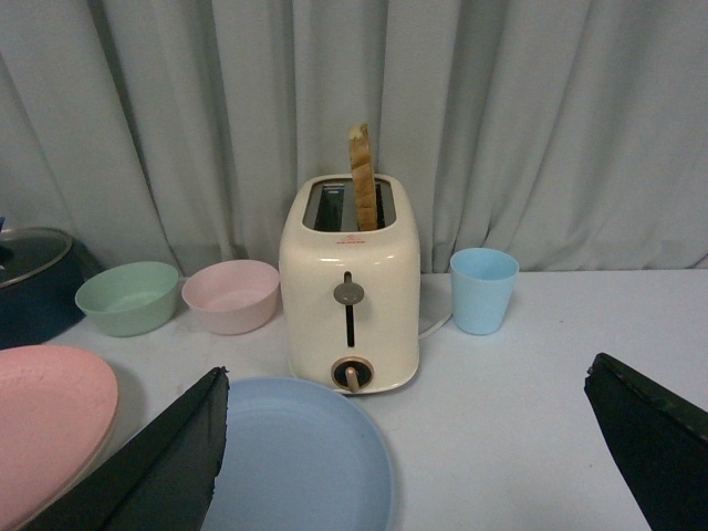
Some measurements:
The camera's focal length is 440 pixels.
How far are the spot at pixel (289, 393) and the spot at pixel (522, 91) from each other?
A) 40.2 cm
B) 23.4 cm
A) 40.2 cm
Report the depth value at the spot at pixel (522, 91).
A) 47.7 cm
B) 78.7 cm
A) 47.7 cm
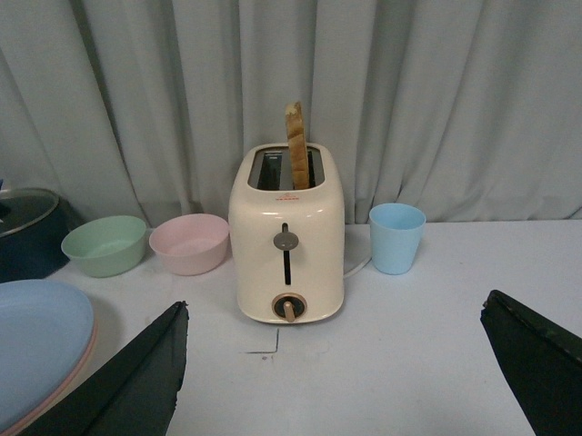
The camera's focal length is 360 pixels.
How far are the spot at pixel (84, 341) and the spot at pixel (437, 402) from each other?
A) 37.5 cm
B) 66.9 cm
A) 37.5 cm
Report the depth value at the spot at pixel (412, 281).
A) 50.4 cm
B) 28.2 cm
A) 50.4 cm
